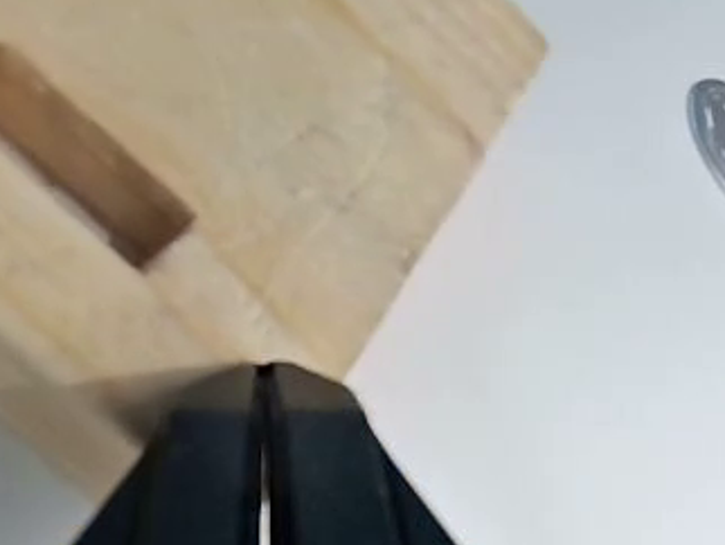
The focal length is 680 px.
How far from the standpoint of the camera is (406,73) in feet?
0.478

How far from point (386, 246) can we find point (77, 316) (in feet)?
0.186

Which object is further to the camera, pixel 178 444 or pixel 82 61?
pixel 82 61

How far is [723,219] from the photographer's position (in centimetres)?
26.3

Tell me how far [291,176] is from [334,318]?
0.026m

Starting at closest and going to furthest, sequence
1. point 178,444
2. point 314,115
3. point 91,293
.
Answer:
1. point 178,444
2. point 91,293
3. point 314,115

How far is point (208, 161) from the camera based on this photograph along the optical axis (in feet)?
0.358

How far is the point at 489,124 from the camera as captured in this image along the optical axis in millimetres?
155

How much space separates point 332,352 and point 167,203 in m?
0.034

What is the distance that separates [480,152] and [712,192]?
15.0 centimetres

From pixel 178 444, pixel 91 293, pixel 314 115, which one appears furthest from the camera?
pixel 314 115

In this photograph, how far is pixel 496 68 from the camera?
0.163 meters

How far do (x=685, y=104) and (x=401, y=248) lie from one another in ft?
0.644

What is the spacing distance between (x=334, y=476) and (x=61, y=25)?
0.267 feet

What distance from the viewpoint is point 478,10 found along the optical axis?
0.549ft

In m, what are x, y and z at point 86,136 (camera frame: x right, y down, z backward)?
(-0.042, -0.021, -0.102)

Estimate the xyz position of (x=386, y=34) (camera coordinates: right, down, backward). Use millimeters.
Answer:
(4, -46, -146)

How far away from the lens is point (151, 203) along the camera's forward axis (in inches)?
4.14

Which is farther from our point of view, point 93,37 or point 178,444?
point 93,37

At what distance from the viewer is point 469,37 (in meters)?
0.162

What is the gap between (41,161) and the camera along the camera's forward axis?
106mm

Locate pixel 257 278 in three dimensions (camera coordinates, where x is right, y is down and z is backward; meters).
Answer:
(-0.016, 0.001, -0.105)
